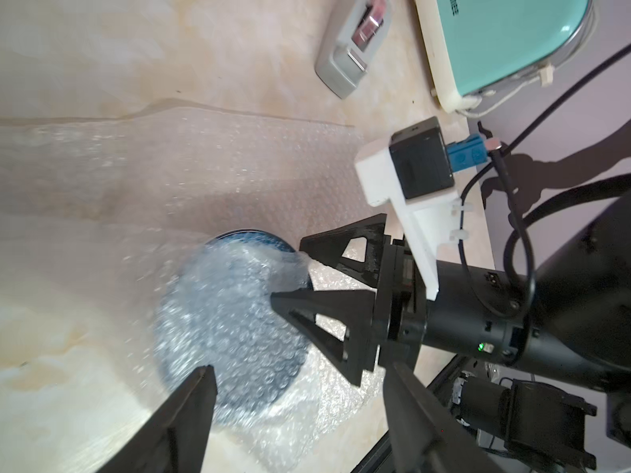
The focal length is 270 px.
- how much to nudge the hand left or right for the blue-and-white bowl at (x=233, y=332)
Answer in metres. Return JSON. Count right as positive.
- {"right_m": -0.042}
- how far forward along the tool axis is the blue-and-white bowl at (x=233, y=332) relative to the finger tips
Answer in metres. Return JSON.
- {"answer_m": 0.068}
